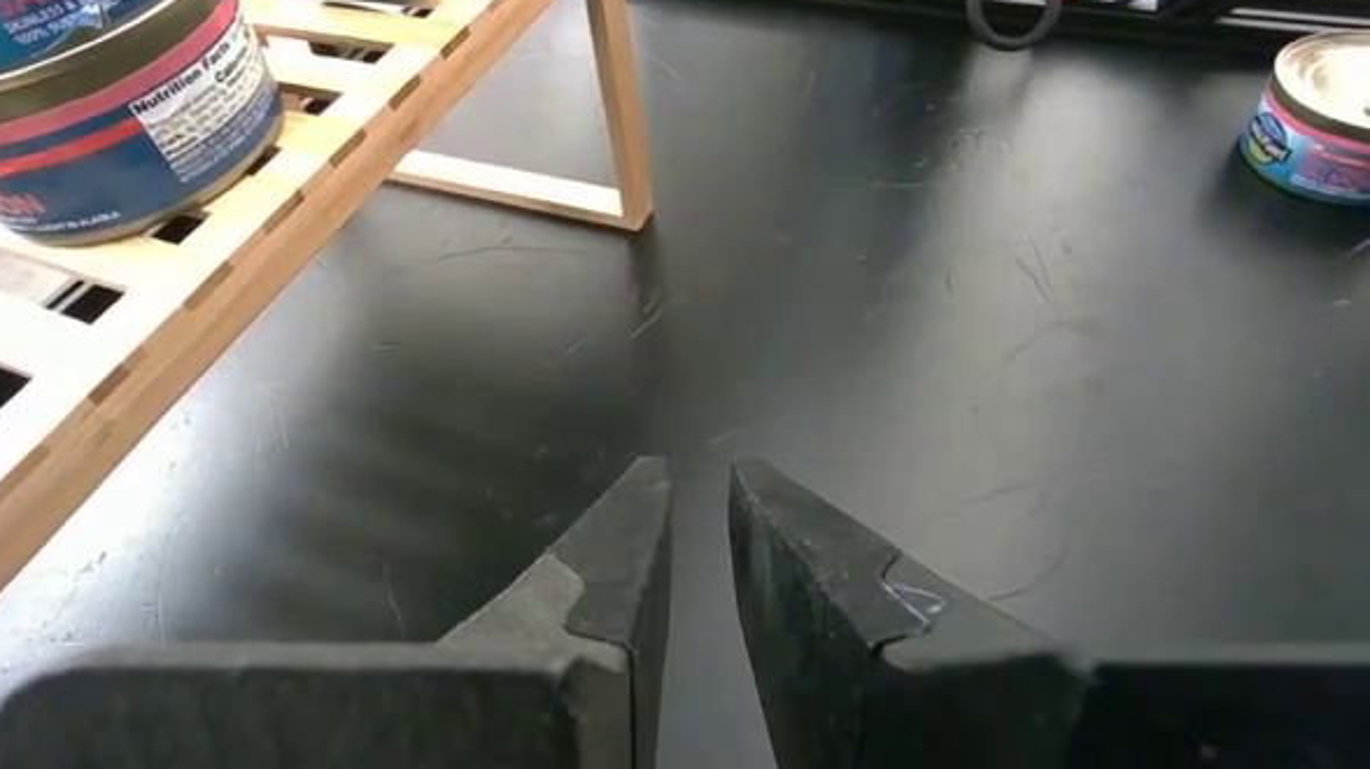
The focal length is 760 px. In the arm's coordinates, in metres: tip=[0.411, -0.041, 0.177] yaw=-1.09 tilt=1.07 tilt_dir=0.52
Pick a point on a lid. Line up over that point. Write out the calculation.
Lid: pixel (1326, 59)
Going straight down, the gripper lands: below the picture
Offset right in the picture ≈ 0.321 m
Offset up in the picture ≈ 0.293 m
Picture right, in the arm's axes = (cos(yaw), sin(yaw)) = (cos(-1.09), sin(-1.09)) = (0.462, -0.887)
Picture up, in the arm's axes = (-sin(yaw), cos(yaw)) = (0.887, 0.462)
Move = offset right · picture right + offset up · picture up = 0.321 · (0.462, -0.887) + 0.293 · (0.887, 0.462) = (0.408, -0.149) m
Goal = tip + move = (0.411, -0.041) + (0.408, -0.149) = (0.819, -0.190) m
Distance to move = √(0.408² + (-0.149)²) = 0.434 m
Lined up already (within 0.02 m)? 0.434 ≥ 0.02, so no
